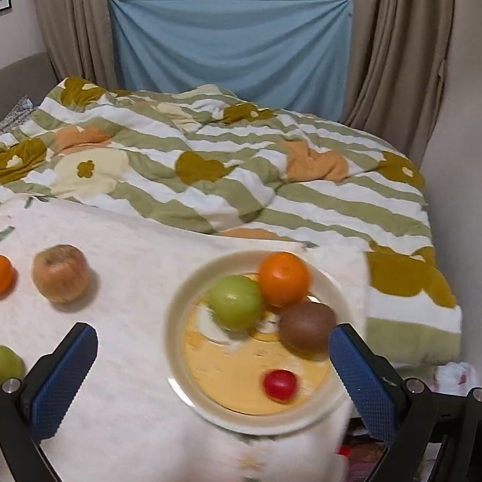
> Which object is physically narrower, the small red tomato at (279, 382) or the green apple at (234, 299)?
The small red tomato
> Which direction in the image, down or up, should the small red tomato at (279, 382) be moved toward the green apple?
Up
